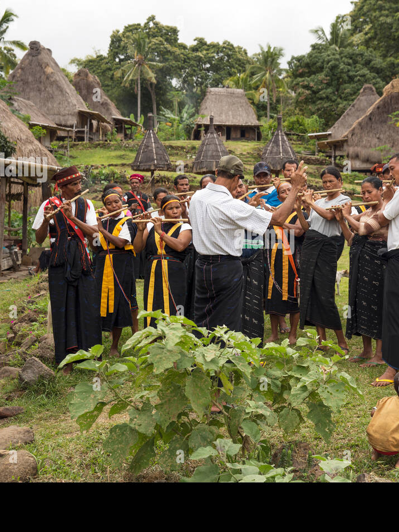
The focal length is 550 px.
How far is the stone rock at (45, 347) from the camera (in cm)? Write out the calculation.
Edge pixels: (47, 333), (47, 361)
Actual size ≈ 31.7 cm
Apparent size = 361 - 333 = 28 px
Distance from the camera = focal length × actual size / apparent size = 550 × 31.7 / 28 = 622.7 cm
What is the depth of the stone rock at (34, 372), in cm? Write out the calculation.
Edge pixels: (27, 359), (51, 378)
Actual size ≈ 29.4 cm
Apparent size = √((51 - 27)² + (378 - 359)²) = 31 px
Distance from the camera = focal length × actual size / apparent size = 550 × 29.4 / 31 = 521.6 cm
